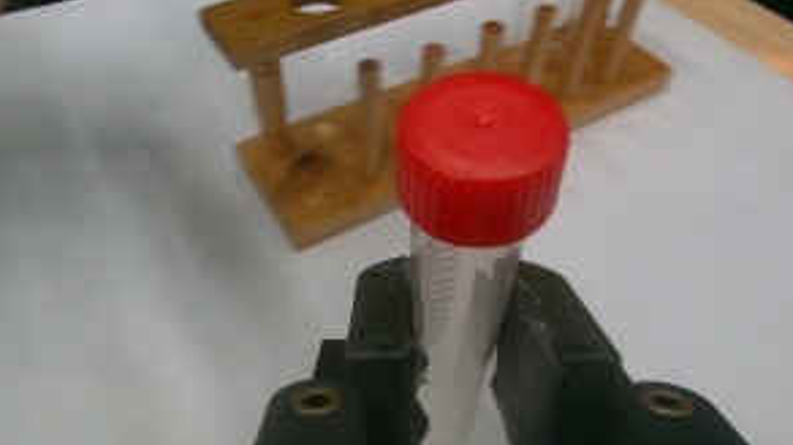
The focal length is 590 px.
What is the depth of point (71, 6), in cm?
39.8
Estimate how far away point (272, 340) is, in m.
0.240
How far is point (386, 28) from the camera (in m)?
0.382
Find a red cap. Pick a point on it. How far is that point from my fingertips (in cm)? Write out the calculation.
Where the fingertips would meet: at (445, 313), depth ≈ 11.2 cm
Red cap: at (482, 142), depth ≈ 5.5 cm
Ahead = object depth − fingertip depth = 5.5 − 11.2 = -5.7 cm
Right of the fingertips ≈ -0.1 cm
Down from the fingertips ≈ -1.9 cm
Distance = √(ahead² + right² + down²) = √((-5.7)² + (-0.1)² + (-1.9)²) = 6.0 cm
